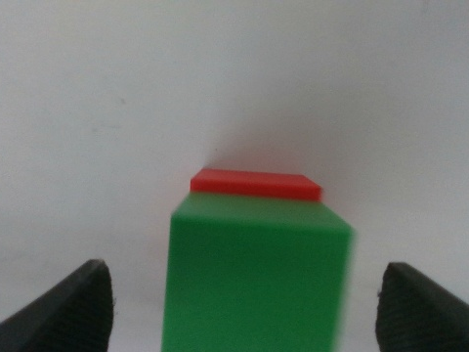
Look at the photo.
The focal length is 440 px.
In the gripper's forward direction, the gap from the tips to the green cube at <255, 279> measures 2.8 centimeters.
